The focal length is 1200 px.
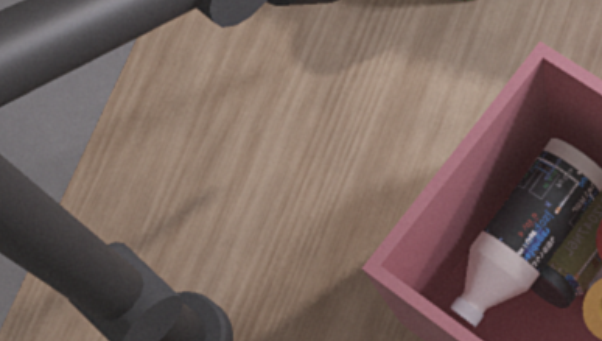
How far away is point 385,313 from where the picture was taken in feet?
4.08

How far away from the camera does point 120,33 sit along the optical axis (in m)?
0.82

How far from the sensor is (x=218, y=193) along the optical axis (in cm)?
133.1

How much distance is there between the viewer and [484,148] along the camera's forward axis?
3.541 feet

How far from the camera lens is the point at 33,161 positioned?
2.39m

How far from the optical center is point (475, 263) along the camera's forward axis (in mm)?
1109

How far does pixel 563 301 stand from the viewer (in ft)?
3.74

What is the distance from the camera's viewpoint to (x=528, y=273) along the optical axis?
109.8cm
